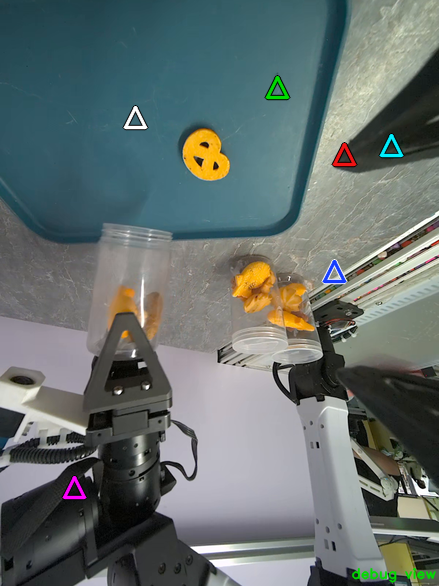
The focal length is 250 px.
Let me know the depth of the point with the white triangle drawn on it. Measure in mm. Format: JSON {"answer_mm": 196}
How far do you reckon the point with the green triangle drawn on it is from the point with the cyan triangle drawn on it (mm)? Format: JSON {"answer_mm": 157}
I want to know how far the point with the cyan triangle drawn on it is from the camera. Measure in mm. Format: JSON {"answer_mm": 72}
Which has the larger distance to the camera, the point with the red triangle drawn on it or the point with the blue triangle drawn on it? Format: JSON {"answer": "point with the blue triangle drawn on it"}
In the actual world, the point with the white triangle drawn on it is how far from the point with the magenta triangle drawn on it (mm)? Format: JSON {"answer_mm": 309}
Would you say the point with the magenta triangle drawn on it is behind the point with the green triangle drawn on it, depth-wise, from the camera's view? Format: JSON {"answer": true}
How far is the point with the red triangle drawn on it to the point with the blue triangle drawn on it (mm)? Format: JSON {"answer_mm": 326}
